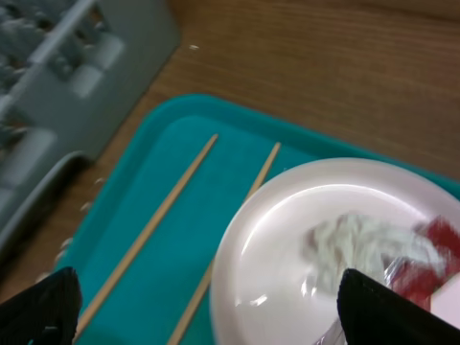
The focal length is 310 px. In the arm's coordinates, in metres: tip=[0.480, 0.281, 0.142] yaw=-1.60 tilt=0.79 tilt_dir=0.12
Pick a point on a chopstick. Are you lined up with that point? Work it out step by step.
Chopstick: pixel (203, 286)
Where the gripper would land if lowered vertically: (236, 284)
Offset right in the image ≈ -0.025 m
Offset up in the image ≈ -0.001 m
Image right, in the arm's axes = (cos(yaw), sin(yaw)) = (cos(-1.60), sin(-1.60)) = (-0.029, -1.000)
Image up, in the arm's axes = (-sin(yaw), cos(yaw)) = (1.000, -0.029)
Move = offset right × image right + offset up × image up = -0.025 × (-0.029, -1.000) + (-0.001) × (1.000, -0.029) = (0.000, 0.025) m
New position = tip + move = (0.480, 0.281) + (0.000, 0.025) = (0.480, 0.306) m
Length of the move = √(0.000² + 0.025²) = 0.025 m
Lined up (within 0.02 m)? 0.025 ≥ 0.02, so no
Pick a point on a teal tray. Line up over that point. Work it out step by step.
Teal tray: pixel (139, 314)
Where the gripper would land if lowered vertically: (236, 284)
Offset right in the image ≈ -0.075 m
Offset up in the image ≈ -0.022 m
Image right, in the arm's axes = (cos(yaw), sin(yaw)) = (cos(-1.60), sin(-1.60)) = (-0.029, -1.000)
Image up, in the arm's axes = (-sin(yaw), cos(yaw)) = (1.000, -0.029)
Move = offset right × image right + offset up × image up = -0.075 × (-0.029, -1.000) + (-0.022) × (1.000, -0.029) = (-0.020, 0.076) m
New position = tip + move = (0.480, 0.281) + (-0.020, 0.076) = (0.460, 0.357) m
Length of the move = √((-0.020)² + 0.076²) = 0.079 m
Lined up before the move (within 0.02 m)? 0.079 ≥ 0.02, so no
